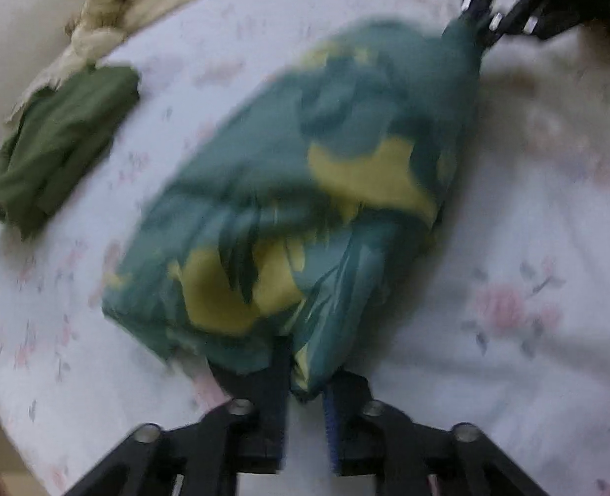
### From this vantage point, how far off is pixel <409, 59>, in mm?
I'd say 108 millimeters.

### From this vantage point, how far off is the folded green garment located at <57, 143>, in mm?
I'd say 246 millimeters.

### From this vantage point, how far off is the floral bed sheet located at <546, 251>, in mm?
I'd say 115 millimeters.

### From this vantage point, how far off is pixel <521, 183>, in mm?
I'd say 132 millimeters.

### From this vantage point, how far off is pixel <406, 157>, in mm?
I'd say 98 millimeters.

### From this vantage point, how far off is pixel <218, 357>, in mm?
I'd say 101 millimeters.

